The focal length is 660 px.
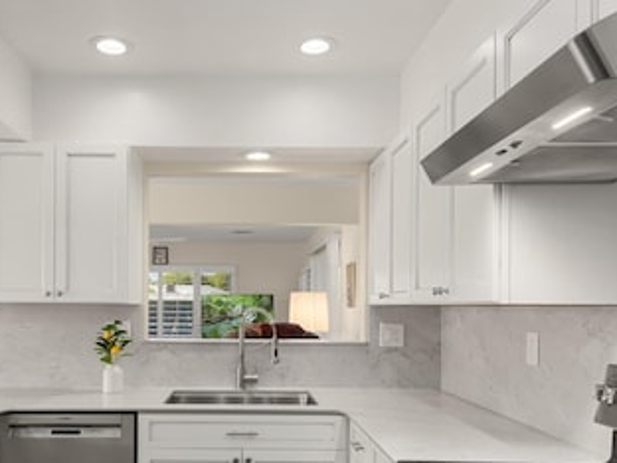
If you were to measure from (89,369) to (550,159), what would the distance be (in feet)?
8.27

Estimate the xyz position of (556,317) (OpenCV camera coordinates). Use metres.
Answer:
(0.82, 0.29, 2.29)

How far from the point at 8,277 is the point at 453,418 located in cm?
209

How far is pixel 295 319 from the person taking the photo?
4291 millimetres

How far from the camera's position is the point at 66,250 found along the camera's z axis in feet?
9.98

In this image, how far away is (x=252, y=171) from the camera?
12.0ft

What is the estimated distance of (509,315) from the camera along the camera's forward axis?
2.66 metres

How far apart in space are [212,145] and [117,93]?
0.53 m

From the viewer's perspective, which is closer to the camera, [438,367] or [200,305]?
[438,367]

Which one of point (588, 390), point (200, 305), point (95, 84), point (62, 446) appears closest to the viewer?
point (588, 390)

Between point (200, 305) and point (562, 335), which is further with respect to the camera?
point (200, 305)

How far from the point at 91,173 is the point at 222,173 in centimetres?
79

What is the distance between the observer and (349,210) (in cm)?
597

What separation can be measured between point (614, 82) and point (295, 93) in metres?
2.34

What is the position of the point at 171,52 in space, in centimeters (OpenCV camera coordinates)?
(-62, -80, 300)

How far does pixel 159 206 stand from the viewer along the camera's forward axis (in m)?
5.91

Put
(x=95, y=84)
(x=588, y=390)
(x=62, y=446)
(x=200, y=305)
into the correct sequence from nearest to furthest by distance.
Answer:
(x=588, y=390)
(x=62, y=446)
(x=95, y=84)
(x=200, y=305)

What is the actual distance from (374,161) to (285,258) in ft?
18.6

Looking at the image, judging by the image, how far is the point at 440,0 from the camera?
2621 millimetres

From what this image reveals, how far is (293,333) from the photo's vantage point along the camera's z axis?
3.92 metres

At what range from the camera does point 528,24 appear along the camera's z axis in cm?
178

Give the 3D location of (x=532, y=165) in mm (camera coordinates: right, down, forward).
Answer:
(533, -153, 1682)

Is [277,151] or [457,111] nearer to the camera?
[457,111]
